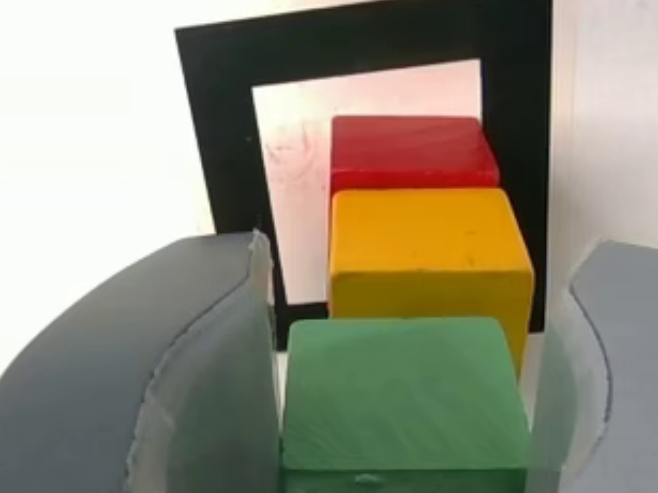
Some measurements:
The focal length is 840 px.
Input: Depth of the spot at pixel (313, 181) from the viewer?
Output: roughly 244mm
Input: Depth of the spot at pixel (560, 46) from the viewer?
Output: roughly 225mm
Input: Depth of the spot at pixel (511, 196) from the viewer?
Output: roughly 245mm
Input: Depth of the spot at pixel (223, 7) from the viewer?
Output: roughly 222mm
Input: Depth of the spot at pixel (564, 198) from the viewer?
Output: roughly 245mm
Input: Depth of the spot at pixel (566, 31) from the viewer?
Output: roughly 224mm
